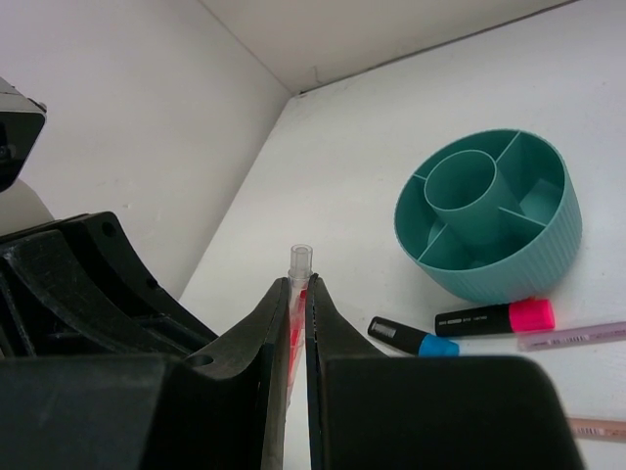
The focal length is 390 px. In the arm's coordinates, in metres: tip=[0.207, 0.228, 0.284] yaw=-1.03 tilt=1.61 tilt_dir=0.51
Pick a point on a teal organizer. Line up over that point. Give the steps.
Teal organizer: pixel (490, 222)
Where the gripper would land: (519, 440)
Gap right in the picture ~ 0.054 m (measured in the arm's xy plane; from this camera angle, the point appears left of the landing spot)
Gap up in the picture ~ 0.135 m
Picture right, in the arm's axes = (cos(yaw), sin(yaw)) = (cos(-1.03), sin(-1.03)) = (0.515, -0.857)
Picture up, in the arm's axes = (-sin(yaw), cos(yaw)) = (0.857, 0.515)
Move = gap right * picture right + gap up * picture up = 0.054 * (0.515, -0.857) + 0.135 * (0.857, 0.515) = (0.144, 0.023) m
New position = tip + move = (0.207, 0.228) + (0.144, 0.023) = (0.351, 0.251) m
Distance to move = sqrt(0.144**2 + 0.023**2) = 0.146 m
Already lined up (within 0.02 m)? 0.146 >= 0.02, so no
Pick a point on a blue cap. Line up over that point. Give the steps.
Blue cap: pixel (433, 347)
Where the gripper would land: (519, 440)
Gap right in the picture ~ -0.044 m
Gap up in the picture ~ 0.086 m
Picture right, in the arm's axes = (cos(yaw), sin(yaw)) = (cos(-1.03), sin(-1.03)) = (0.515, -0.857)
Picture up, in the arm's axes = (-sin(yaw), cos(yaw)) = (0.857, 0.515)
Move = gap right * picture right + gap up * picture up = -0.044 * (0.515, -0.857) + 0.086 * (0.857, 0.515) = (0.051, 0.082) m
New position = tip + move = (0.207, 0.228) + (0.051, 0.082) = (0.258, 0.310) m
Distance to move = sqrt(0.051**2 + 0.082**2) = 0.097 m
Already lined up (within 0.02 m)? 0.097 >= 0.02, so no
